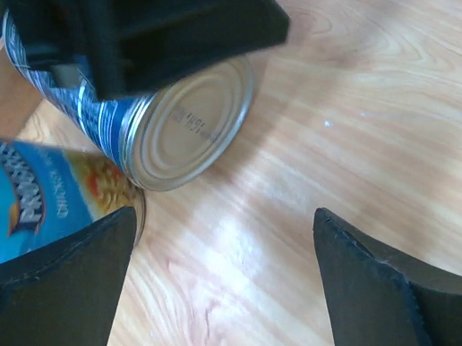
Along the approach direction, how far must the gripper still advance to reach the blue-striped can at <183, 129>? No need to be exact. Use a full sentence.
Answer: To be level with the blue-striped can at <183, 129>, the gripper must still advance 4 centimeters.
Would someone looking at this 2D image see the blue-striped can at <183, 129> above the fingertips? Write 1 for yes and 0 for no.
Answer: 1.
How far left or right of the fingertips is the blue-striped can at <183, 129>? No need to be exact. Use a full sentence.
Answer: Compared with the fingertips, the blue-striped can at <183, 129> sits off to the side by 2 centimeters left.
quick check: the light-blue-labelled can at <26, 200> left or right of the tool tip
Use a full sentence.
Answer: Relative to my fingers, the light-blue-labelled can at <26, 200> is on my left.
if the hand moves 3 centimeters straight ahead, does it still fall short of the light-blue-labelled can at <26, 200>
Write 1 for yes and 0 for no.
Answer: 0
